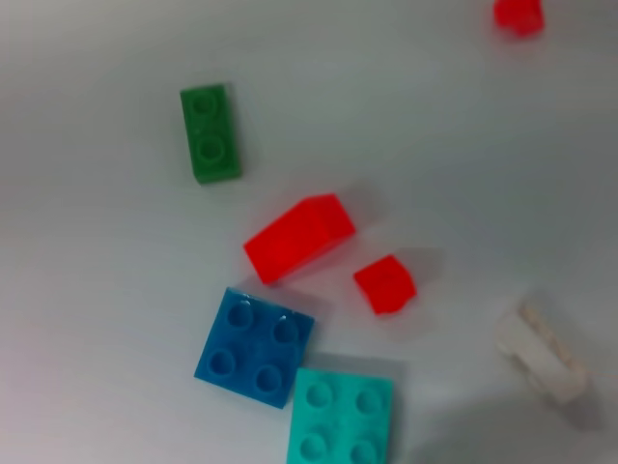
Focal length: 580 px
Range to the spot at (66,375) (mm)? 201 mm
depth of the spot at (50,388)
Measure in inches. 7.9 in
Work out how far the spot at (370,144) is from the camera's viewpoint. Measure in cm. 21.2 cm
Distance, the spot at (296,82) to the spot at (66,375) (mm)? 131 mm
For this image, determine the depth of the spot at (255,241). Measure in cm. 19.7 cm
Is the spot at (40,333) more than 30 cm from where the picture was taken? no
